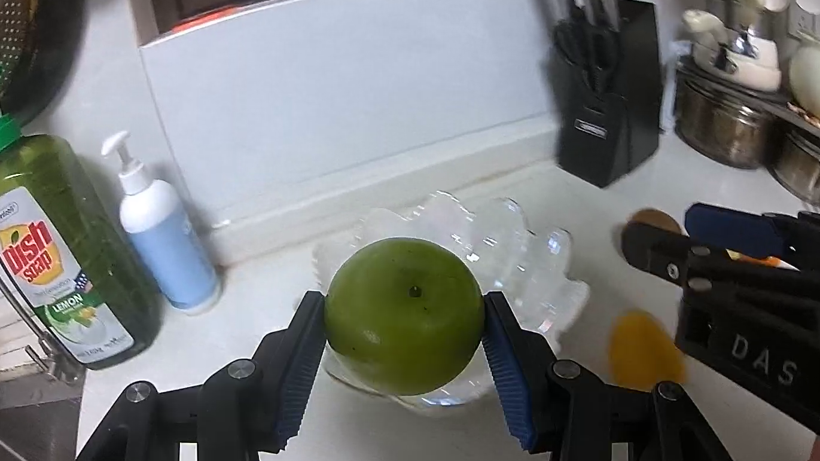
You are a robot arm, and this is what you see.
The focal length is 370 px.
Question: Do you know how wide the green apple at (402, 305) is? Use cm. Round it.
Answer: 5 centimetres.

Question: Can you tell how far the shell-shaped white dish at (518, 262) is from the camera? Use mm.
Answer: 284 millimetres.

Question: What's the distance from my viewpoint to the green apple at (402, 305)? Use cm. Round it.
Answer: 10 centimetres.

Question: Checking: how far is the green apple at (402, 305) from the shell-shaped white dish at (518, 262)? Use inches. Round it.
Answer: 8 inches.

